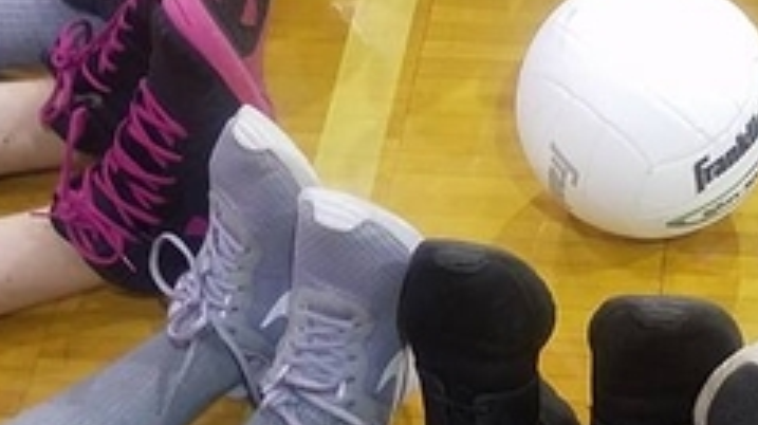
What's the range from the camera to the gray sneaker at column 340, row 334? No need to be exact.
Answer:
Approximately 204 cm
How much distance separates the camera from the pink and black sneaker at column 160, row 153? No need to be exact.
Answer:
Approximately 209 cm
